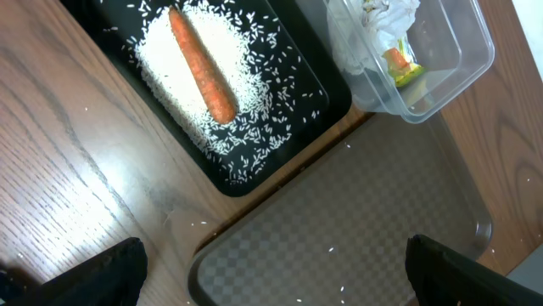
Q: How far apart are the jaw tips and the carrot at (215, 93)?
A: Distance from the claw tips to the carrot at (215, 93) is estimated at 226 millimeters.
